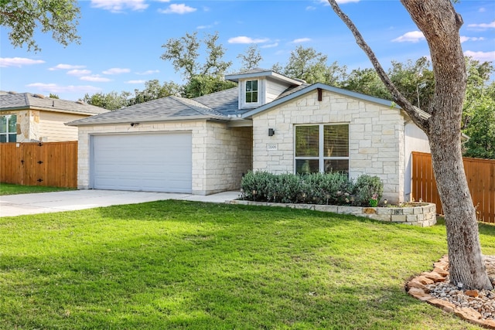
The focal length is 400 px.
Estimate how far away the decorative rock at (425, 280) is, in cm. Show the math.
Edges: (416, 276), (432, 283)
True size ≈ 22.1 cm
Size in pixels = √((432 - 416)² + (283 - 276)²) = 17 px
Distance from the camera = focal length · true size / size in pixels = 400 · 22.1 / 17 = 520.0 cm
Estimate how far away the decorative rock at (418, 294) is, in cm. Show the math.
Edges: (409, 288), (432, 298)
True size ≈ 28.1 cm
Size in pixels = √((432 - 409)² + (298 - 288)²) = 25 px
Distance from the camera = focal length · true size / size in pixels = 400 · 28.1 / 25 = 449.6 cm
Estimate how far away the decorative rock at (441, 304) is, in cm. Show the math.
Edges: (428, 299), (454, 311)
True size ≈ 30.3 cm
Size in pixels = √((454 - 428)² + (311 - 299)²) = 29 px
Distance from the camera = focal length · true size / size in pixels = 400 · 30.3 / 29 = 417.9 cm
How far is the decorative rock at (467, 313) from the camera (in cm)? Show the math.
Edges: (454, 310), (481, 316)
True size ≈ 27.4 cm
Size in pixels = √((481 - 454)² + (316 - 310)²) = 28 px
Distance from the camera = focal length · true size / size in pixels = 400 · 27.4 / 28 = 391.4 cm
